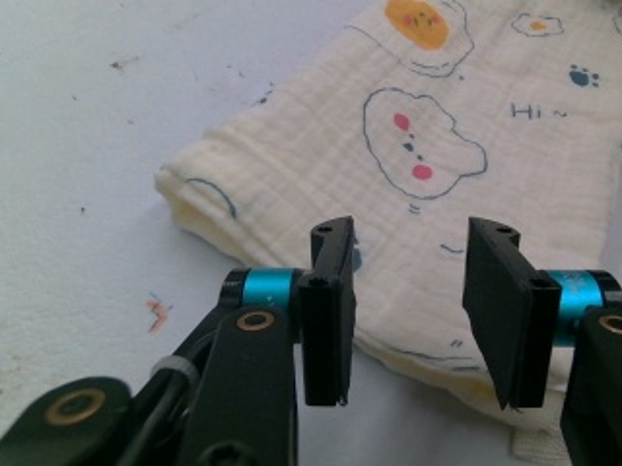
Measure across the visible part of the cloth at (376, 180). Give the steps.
Actual size ≈ 15.5 cm
Opposite edges: (199, 141), (605, 231)
Apparent size = √((605 − 199)² + (231 − 141)²) = 416 px
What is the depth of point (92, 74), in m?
0.20
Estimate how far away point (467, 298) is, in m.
0.10
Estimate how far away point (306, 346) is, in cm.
7.5
